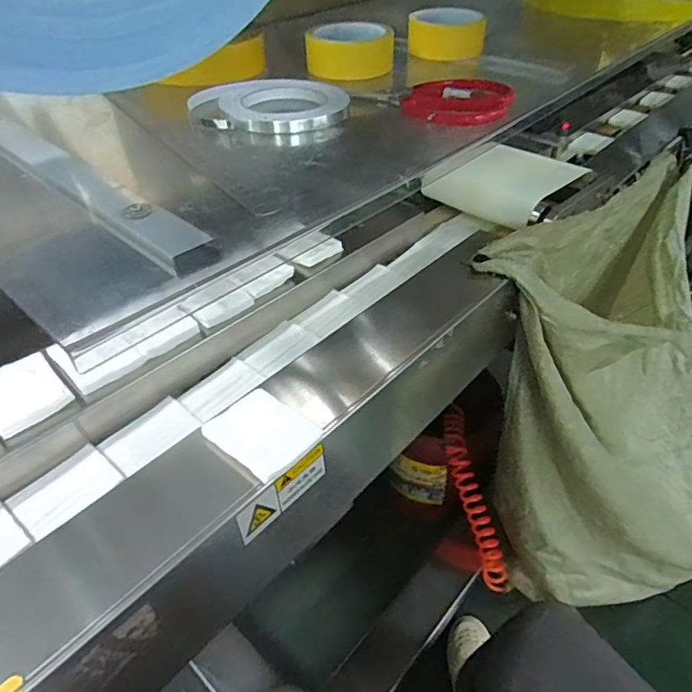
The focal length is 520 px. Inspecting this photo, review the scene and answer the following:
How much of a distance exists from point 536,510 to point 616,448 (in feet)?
0.824

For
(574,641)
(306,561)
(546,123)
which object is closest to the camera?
(574,641)

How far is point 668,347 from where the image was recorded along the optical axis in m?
1.146

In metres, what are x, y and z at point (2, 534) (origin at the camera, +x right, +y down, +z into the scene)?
(-0.310, 0.170, 0.472)

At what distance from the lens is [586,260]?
3.073 feet

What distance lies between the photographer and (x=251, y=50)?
0.600m

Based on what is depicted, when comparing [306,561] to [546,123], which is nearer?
[546,123]

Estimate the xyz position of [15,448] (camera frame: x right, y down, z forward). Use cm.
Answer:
(-32.0, 9.9, 50.7)

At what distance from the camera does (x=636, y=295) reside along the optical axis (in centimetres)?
99.4

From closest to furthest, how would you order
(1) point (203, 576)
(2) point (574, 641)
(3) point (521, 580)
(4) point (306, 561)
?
(2) point (574, 641), (1) point (203, 576), (3) point (521, 580), (4) point (306, 561)

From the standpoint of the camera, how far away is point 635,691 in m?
0.599

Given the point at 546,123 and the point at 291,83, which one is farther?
the point at 546,123

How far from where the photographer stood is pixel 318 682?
1.198 metres

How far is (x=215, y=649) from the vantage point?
1.029m

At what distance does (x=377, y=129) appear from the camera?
45.9cm

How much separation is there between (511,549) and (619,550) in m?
0.224

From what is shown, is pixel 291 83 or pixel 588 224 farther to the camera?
pixel 588 224

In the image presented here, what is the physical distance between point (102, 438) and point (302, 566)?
35.36 inches

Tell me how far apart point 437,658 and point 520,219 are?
0.985 meters

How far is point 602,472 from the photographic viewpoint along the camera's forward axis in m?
0.882

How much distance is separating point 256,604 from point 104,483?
833 mm

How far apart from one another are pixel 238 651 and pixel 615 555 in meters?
0.785

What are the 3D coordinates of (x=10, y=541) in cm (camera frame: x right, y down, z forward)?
(-29.8, 17.4, 46.6)
